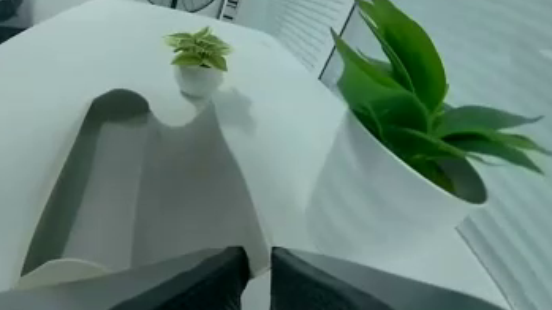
the small potted plant located at (200, 52) camera range	0.246 m
the small potted plant located at (200, 52) physical width	0.056 m
